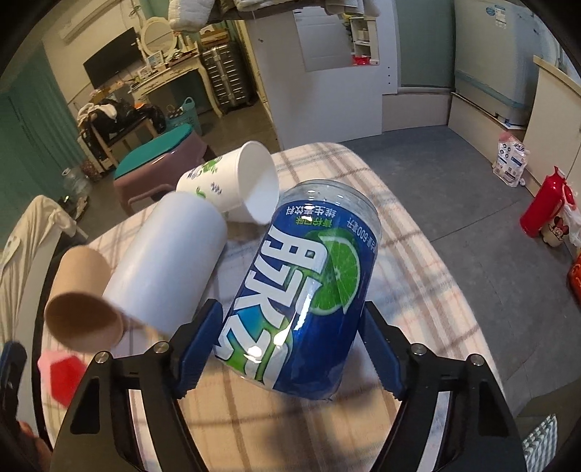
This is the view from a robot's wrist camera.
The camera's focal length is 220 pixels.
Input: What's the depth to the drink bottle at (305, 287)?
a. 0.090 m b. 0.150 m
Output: a.
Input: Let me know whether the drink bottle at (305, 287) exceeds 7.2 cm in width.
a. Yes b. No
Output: b.
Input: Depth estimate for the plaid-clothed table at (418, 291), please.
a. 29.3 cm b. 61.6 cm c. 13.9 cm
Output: c.
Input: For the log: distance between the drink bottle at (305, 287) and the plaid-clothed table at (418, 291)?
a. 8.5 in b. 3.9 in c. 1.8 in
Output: b.
